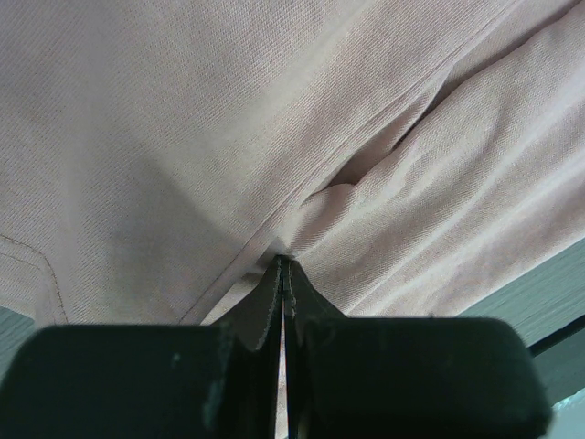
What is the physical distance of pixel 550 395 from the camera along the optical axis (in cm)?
31.6

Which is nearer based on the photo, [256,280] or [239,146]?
[239,146]

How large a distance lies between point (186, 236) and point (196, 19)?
0.229 feet

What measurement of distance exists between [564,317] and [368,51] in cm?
25.0

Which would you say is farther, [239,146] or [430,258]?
[430,258]

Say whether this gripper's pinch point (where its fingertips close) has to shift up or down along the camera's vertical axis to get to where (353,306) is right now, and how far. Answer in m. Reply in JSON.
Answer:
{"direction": "down", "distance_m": 0.019}

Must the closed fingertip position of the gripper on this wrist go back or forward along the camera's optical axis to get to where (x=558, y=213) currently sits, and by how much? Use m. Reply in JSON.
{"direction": "forward", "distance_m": 0.024}

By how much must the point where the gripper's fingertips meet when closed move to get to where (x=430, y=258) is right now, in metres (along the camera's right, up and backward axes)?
(0.066, 0.002, -0.013)

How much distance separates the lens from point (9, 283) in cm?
12.0

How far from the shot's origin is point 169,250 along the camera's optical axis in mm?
130

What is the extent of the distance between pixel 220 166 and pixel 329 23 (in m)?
0.054

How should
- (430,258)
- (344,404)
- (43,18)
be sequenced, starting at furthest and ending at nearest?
(430,258) > (43,18) > (344,404)

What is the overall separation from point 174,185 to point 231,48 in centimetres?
4.6

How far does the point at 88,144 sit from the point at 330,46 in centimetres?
7.7

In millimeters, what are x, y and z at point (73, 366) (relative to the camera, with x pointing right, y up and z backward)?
(-20, -13, -32)

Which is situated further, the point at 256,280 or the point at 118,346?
the point at 256,280

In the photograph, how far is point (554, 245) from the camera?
0.574ft

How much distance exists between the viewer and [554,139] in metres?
0.142

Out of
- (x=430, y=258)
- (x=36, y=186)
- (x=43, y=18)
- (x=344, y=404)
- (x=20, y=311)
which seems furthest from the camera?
(x=430, y=258)

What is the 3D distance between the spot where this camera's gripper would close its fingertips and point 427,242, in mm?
60

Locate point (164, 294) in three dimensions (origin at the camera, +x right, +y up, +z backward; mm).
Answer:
(-50, -28, -139)

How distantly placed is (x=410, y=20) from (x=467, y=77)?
3.4cm

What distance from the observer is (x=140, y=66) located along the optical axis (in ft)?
0.314

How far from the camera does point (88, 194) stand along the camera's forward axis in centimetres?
11.2

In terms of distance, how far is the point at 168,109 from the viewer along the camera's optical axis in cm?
10.3

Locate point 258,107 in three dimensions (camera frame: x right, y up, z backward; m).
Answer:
(-0.011, 0.034, -0.108)

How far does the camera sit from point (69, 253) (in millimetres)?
120
